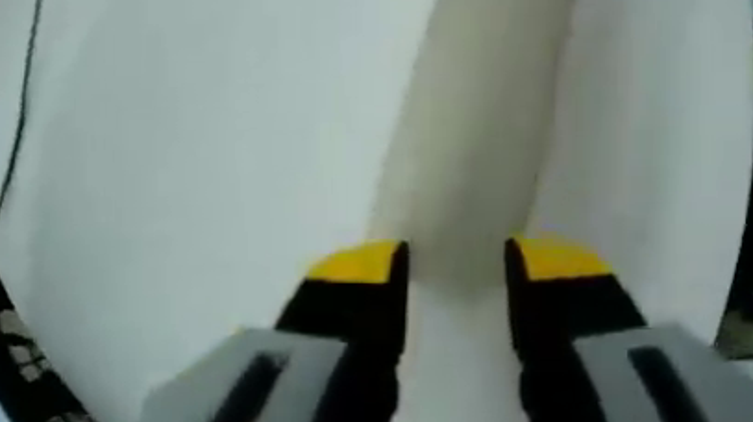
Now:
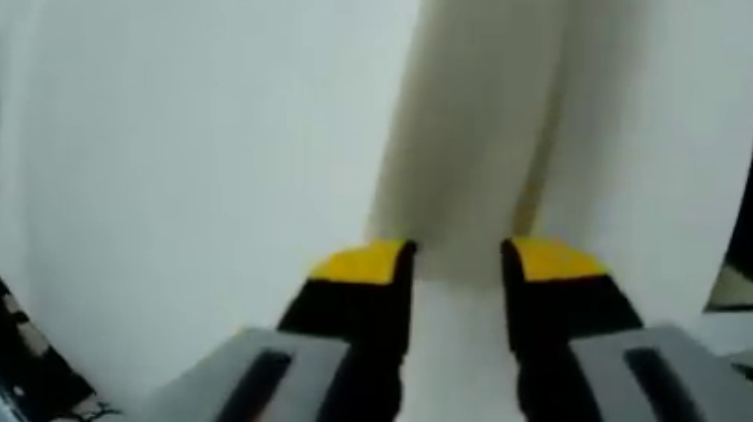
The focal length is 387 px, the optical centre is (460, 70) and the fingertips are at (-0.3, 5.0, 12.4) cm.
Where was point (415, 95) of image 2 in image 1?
[413, 115]
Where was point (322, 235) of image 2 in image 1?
[321, 243]
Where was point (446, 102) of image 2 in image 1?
[442, 119]
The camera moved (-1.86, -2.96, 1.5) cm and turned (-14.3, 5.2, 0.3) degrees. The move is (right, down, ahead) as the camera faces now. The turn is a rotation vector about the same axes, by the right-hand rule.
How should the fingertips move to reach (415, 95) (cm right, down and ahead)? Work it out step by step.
Same point in image 1: (413, 115)
Lens distortion: small
With the camera's turn undone = (413, 115) rotated by (14.3, -5.2, -0.3) degrees = (377, 18)
Disparity in y = 18 - 95 = -77 px
Pixels from centre = 18 - 70 = -52 px
Depth = (focal length * move down - pixels from centre * move ahead) / disparity = (387 * (-2.96) - (-52) * 1.5) / (-77) = (-1145.52 - (-78)) / (-77) = -1067.52 / (-77) = 13.9 cm
Right of the camera = (x - centre x) * depth / focal length = (415 - 460) * 13.9 / 387 = -1.6 cm
Down from the camera = (y - centre y) * depth / focal length = (95 - 70) * 13.9 / 387 = 0.9 cm
From the fingertips = (right, down, depth) - fingertips = (-1.6, 0.9, 13.9) - (-0.3, 5.0, 12.4) = (-1.3, -4.1, 1.5) cm
Between the fingers? no
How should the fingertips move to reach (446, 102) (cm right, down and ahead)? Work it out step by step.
Same point in image 1: (442, 119)
Lens distortion: small
With the camera's turn undone = (442, 119) rotated by (14.3, -5.2, -0.3) degrees = (406, 22)
Disparity in y = 22 - 102 = -80 px
Pixels from centre = 22 - 70 = -48 px
Depth = (focal length * move down - pixels from centre * move ahead) / disparity = (387 * (-2.96) - (-48) * 1.5) / (-80) = (-1145.52 - (-72)) / (-80) = -1073.52 / (-80) = 13.4 cm
Right of the camera = (x - centre x) * depth / focal length = (446 - 460) * 13.4 / 387 = -0.5 cm
Down from the camera = (y - centre y) * depth / focal length = (102 - 70) * 13.4 / 387 = 1.1 cm
From the fingertips = (right, down, depth) - fingertips = (-0.5, 1.1, 13.4) - (-0.3, 5.0, 12.4) = (-0.2, -3.9, 1.0) cm
Between the fingers? no
